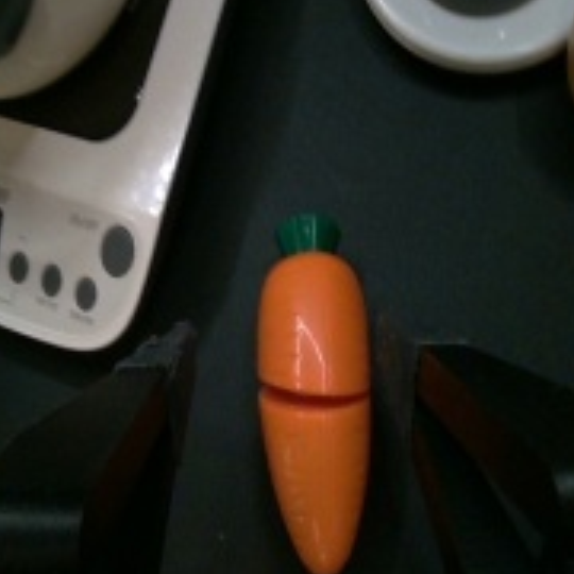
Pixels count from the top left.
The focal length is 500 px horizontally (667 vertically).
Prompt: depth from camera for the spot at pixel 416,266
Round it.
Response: Approximately 19 centimetres.

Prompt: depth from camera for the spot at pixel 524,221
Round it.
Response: Approximately 19 centimetres.

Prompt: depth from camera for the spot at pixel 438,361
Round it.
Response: Approximately 11 centimetres.

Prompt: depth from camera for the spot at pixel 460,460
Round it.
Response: Approximately 12 centimetres.

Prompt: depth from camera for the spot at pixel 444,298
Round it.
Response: Approximately 19 centimetres.

